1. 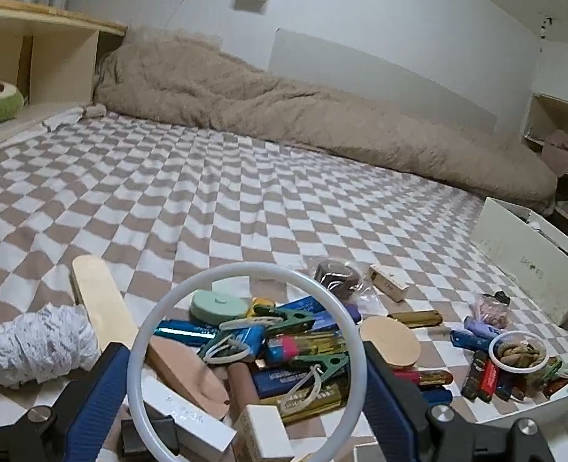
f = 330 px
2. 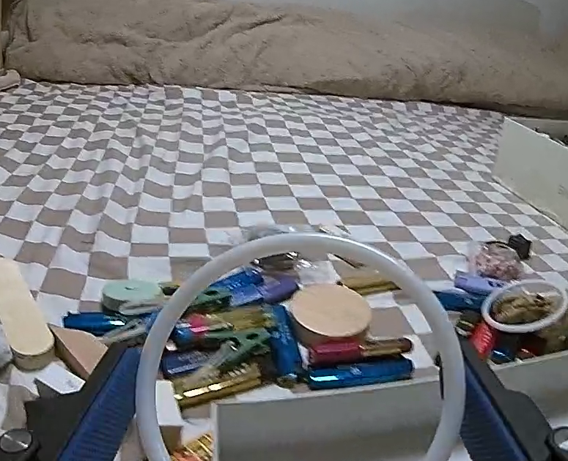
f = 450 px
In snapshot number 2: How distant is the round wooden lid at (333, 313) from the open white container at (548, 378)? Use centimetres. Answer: Approx. 17.9 cm.
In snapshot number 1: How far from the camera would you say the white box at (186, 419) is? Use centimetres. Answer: Approx. 15.7 cm.
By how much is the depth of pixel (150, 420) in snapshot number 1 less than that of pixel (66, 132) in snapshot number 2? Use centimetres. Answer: 53.8 cm.
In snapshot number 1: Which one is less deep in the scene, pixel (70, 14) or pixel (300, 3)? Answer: Pixel (70, 14).
